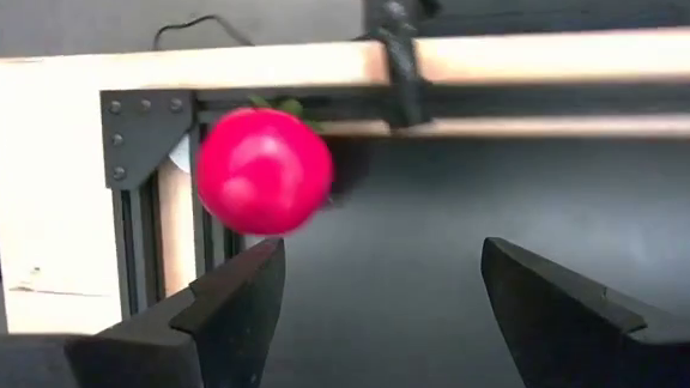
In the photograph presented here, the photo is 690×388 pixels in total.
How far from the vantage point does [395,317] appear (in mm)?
238

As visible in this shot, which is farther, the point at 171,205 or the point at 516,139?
the point at 171,205

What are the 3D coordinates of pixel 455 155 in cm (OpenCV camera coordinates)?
(6.3, -2.2, 22.0)

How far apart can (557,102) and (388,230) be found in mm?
116

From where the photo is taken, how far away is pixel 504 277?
0.303 ft

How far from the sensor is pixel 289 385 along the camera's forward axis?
25.6 cm

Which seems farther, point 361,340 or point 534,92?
point 361,340

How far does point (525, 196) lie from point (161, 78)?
0.223 meters

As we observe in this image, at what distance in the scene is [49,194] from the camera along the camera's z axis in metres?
0.263

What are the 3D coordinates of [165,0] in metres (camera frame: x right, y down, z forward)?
(-0.449, -0.485, 0.969)

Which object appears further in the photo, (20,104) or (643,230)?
(20,104)

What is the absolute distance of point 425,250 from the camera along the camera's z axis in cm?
23.0

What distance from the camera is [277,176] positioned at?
184mm

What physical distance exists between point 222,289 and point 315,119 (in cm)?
16.6

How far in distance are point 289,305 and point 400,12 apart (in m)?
0.183

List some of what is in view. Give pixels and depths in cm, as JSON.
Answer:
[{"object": "red apple", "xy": [262, 170], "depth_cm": 18.2}]

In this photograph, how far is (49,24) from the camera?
3.422 ft

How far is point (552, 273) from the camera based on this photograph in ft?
0.261
